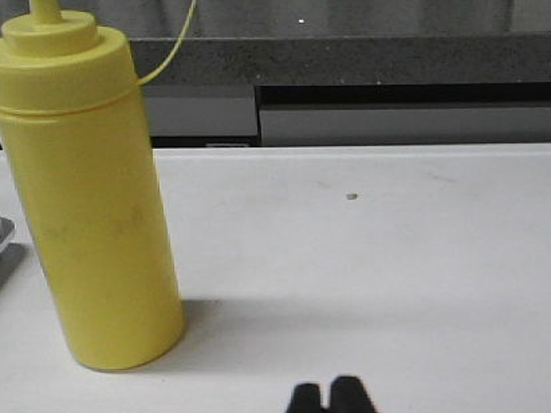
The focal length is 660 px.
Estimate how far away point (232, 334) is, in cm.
37.4
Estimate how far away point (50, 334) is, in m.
0.38
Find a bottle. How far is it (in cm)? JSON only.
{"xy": [58, 74], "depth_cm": 26.6}
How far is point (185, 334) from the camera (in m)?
0.37
